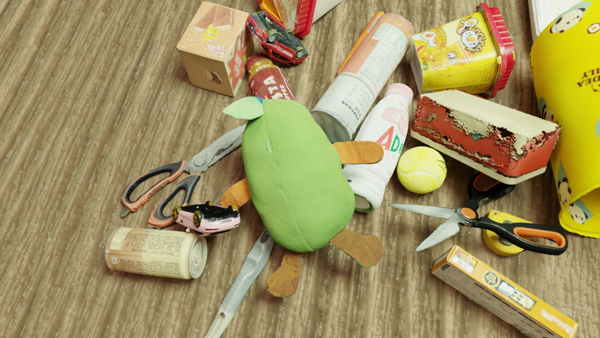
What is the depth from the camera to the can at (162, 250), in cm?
55.1
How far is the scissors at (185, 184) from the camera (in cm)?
62.3
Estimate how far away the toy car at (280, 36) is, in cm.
65.8
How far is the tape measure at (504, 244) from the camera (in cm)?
57.3
